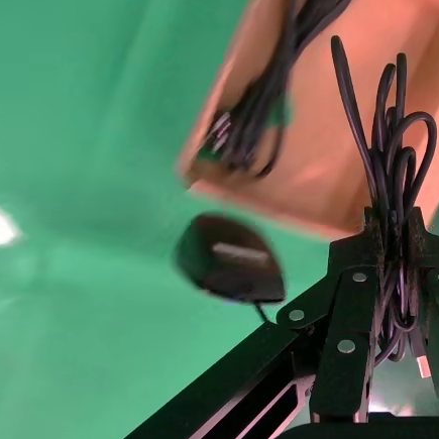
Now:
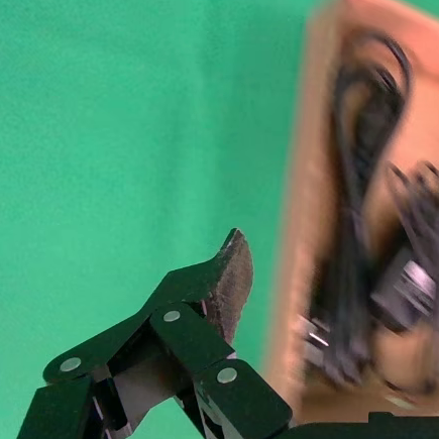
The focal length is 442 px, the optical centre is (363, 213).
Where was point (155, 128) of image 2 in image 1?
out of view
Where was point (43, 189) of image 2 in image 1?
out of view
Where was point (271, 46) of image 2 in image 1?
out of view
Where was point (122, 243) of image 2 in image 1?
out of view
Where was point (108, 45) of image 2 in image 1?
out of view
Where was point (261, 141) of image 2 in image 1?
out of view
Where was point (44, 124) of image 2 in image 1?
out of view
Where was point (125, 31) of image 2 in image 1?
out of view
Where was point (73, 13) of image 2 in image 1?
out of view
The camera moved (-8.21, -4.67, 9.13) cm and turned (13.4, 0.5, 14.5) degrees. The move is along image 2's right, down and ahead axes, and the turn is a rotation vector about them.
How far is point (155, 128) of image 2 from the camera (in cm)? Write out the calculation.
Same point in image 1: out of view, so can't triangulate
Depth by eye ≈ 23.3 cm
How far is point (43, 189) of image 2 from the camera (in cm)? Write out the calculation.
Same point in image 1: out of view, so can't triangulate
Depth by eye ≈ 20.4 cm
